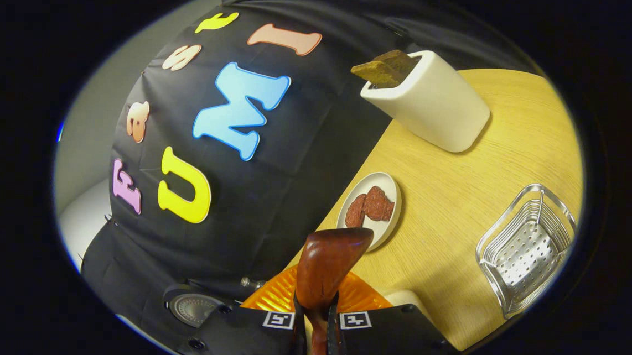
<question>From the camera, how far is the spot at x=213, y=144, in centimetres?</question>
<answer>57.3 centimeters</answer>
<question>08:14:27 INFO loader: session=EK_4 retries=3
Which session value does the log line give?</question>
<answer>EK_4</answer>
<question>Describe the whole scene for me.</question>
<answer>A gripper holds a reddish-brown wooden object over a light wooden table. On the table are a white dish with dark red pieces, a white container with brownish items sticking out, and a silver metal basket. Behind it, a black cloth carries colorful letters.</answer>
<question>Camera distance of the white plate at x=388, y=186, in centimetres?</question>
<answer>35.9 centimeters</answer>
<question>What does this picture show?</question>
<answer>A fisheye view from a gripper shows a wooden table with a few containers on it, next to a black cloth decorated with colorful letters.</answer>
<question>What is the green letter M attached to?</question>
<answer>The M is blue; it's on the black cloth.</answer>
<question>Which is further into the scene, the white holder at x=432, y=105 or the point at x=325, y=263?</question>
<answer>the white holder</answer>
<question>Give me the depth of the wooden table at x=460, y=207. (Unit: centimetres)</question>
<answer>18.9 centimeters</answer>
